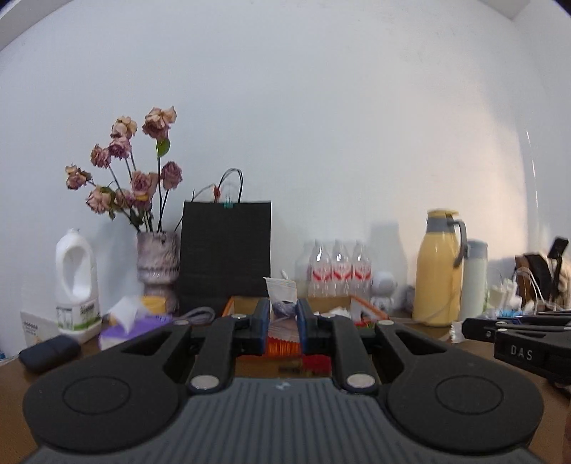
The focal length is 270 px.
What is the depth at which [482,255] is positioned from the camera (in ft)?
1.63

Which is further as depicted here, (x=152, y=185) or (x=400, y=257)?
(x=400, y=257)

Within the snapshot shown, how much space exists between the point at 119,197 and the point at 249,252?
0.41m

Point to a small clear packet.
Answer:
(282, 294)

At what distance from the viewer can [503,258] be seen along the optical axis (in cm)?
84.3

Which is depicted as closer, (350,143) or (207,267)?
(207,267)

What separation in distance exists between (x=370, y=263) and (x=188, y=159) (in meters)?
0.67

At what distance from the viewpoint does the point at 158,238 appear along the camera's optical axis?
27.10 inches

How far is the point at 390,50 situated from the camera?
0.82m

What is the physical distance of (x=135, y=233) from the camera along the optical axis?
807mm

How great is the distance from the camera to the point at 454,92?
82.9 cm

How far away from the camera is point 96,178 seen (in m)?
0.78

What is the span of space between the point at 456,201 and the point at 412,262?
0.30m

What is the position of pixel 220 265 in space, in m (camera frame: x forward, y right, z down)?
(0.701, -0.172, 0.070)

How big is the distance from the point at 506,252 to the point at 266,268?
3.313 ft

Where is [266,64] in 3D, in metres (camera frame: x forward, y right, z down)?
(0.807, -0.064, -0.625)

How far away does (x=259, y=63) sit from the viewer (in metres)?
0.81

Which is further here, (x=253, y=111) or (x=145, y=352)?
(x=253, y=111)
